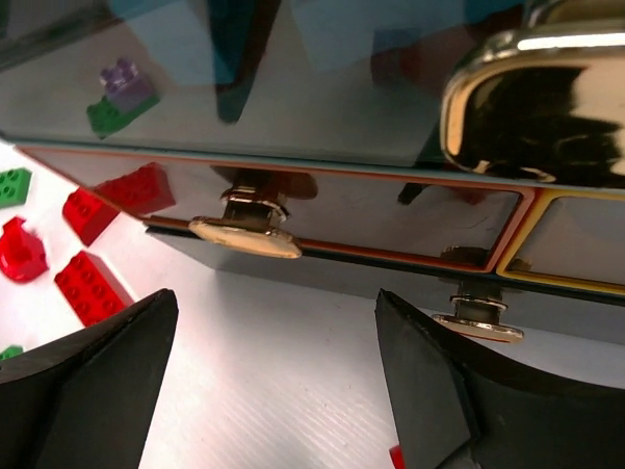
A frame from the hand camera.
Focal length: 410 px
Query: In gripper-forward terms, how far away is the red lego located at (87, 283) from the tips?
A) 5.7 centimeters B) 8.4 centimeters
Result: B
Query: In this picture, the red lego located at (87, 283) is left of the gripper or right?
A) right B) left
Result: B
